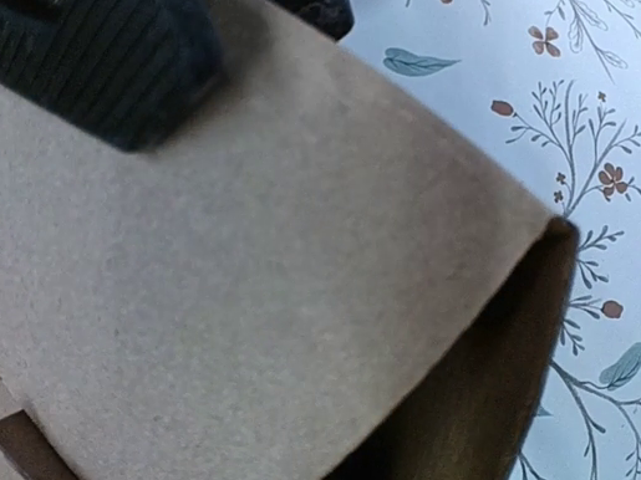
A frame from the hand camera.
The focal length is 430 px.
Prompt: Which way is the floral cloth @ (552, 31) from the hand, and how far along each of the hand's axes? (in centimetres) A rough figure will do.
Response: right: 9; up: 9; forward: 9

